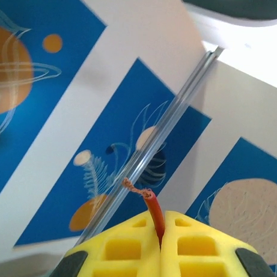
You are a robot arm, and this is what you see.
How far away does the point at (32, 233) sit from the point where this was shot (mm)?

700

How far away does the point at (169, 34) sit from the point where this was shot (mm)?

637

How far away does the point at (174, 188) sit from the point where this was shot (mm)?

781

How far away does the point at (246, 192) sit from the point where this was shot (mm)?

666

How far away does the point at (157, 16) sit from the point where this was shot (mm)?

578

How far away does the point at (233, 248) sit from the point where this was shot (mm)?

62

